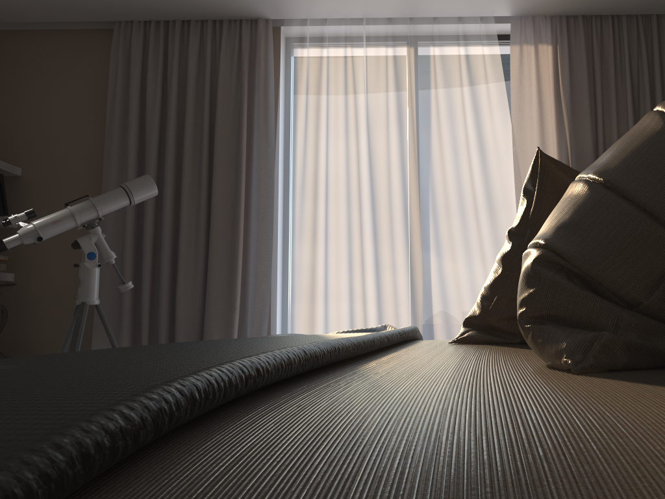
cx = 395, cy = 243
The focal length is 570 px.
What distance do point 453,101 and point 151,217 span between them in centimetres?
193

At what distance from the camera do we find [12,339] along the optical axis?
3.42m

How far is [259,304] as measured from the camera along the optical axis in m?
3.28

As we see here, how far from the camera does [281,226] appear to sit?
3.43 meters

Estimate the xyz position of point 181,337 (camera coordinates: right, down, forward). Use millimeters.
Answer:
(-1190, 521, 3179)

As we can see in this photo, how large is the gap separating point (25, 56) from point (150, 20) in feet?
2.83

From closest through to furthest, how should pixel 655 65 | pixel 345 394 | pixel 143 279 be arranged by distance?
pixel 345 394, pixel 143 279, pixel 655 65

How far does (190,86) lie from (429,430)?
351cm

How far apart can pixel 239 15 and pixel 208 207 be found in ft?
3.95

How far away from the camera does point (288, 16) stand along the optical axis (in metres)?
3.53

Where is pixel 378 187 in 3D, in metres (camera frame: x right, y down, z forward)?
(-0.10, -0.34, 3.41)

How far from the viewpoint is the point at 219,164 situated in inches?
133

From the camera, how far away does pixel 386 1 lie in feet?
11.0

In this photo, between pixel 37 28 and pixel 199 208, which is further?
pixel 37 28

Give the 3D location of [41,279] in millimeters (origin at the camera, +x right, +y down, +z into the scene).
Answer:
(-2150, 214, 3468)

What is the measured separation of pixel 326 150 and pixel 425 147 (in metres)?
0.60

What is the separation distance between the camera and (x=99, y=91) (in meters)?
3.60

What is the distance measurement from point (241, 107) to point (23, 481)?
3.40m

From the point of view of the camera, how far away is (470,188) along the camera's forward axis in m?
3.44

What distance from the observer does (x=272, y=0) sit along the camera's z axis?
335cm

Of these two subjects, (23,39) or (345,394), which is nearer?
(345,394)

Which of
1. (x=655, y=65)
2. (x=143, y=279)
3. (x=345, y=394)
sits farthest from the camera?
(x=655, y=65)

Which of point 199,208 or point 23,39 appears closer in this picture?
point 199,208
